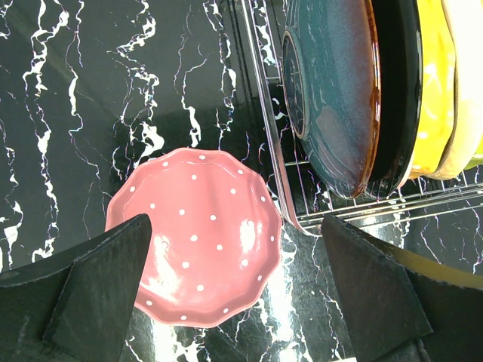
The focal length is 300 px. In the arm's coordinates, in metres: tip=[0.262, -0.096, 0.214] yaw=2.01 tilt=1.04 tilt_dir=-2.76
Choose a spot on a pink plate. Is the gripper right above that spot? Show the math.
Pink plate: pixel (213, 254)
Going straight down, the gripper lands at: (222, 228)
Error right in the picture: about -0.009 m
Error up in the picture: about -0.030 m
Picture right, in the arm's axes = (cos(yaw), sin(yaw)) = (cos(2.01), sin(2.01)) = (-0.425, 0.905)
Picture up, in the arm's axes = (-sin(yaw), cos(yaw)) = (-0.905, -0.425)
Move = error right * picture right + error up * picture up = -0.009 * (-0.425, 0.905) + (-0.030) * (-0.905, -0.425) = (0.031, 0.005) m
New position = tip + move = (0.262, -0.096) + (0.031, 0.005) = (0.293, -0.091) m
Distance to move = sqrt(0.031^2 + 0.005^2) = 0.031 m
Lined up (within 0.02 m)? 0.031 >= 0.02, so no
